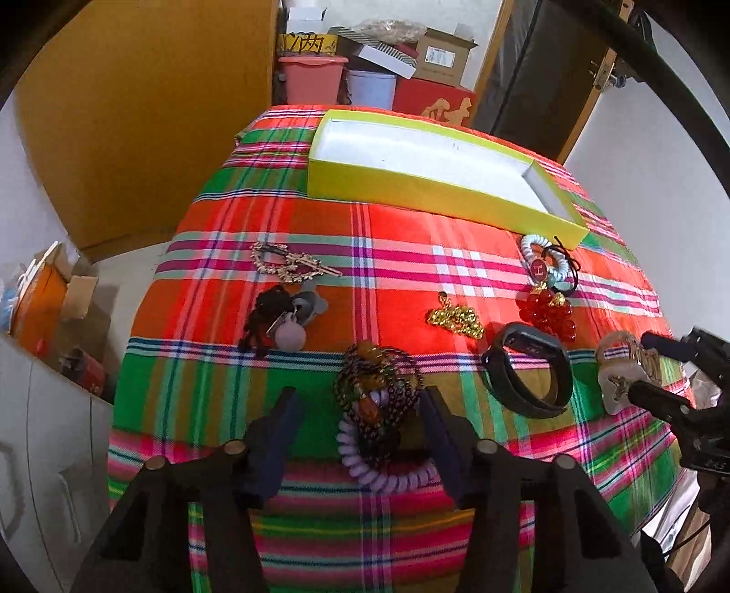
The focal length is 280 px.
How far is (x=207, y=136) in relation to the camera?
0.537m

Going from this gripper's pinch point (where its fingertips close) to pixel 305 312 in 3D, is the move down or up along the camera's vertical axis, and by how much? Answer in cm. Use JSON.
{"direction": "up", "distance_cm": 3.8}

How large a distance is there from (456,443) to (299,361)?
0.086 m

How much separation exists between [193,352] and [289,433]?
7.4 centimetres

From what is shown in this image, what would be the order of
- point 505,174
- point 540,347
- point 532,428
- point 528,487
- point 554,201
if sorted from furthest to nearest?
1. point 505,174
2. point 554,201
3. point 540,347
4. point 532,428
5. point 528,487

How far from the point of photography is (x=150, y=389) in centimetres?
11.3

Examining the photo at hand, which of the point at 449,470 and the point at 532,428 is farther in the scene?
the point at 532,428

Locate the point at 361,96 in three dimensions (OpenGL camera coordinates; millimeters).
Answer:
(-3, 804, -785)

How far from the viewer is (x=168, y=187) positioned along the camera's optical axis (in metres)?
0.618

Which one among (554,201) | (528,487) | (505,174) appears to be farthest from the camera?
(505,174)

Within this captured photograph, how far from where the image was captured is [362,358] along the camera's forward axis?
0.442 feet

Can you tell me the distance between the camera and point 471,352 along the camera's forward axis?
0.154m

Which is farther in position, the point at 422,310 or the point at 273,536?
the point at 422,310

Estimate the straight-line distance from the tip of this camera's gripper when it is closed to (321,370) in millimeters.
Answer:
23

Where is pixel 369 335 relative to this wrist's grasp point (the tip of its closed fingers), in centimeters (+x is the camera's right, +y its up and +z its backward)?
(0.4, 2.5, -2.0)

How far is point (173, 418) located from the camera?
0.109m

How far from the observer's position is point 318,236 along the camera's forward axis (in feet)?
0.602

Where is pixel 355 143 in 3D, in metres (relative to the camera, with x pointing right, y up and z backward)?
(-0.008, 0.196, -0.271)

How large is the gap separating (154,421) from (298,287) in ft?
0.365

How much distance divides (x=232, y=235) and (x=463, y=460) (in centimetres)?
18.7

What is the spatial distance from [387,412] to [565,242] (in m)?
0.255

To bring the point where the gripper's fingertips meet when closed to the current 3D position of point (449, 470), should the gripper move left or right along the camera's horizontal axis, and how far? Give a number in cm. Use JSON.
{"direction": "right", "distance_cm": 2.8}

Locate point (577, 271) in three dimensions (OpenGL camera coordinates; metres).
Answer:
(0.204, 0.044, -0.206)

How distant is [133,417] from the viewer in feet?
0.338

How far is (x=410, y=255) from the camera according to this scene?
0.187 metres

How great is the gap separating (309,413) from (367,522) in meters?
0.058

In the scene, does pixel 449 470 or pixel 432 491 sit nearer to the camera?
pixel 449 470
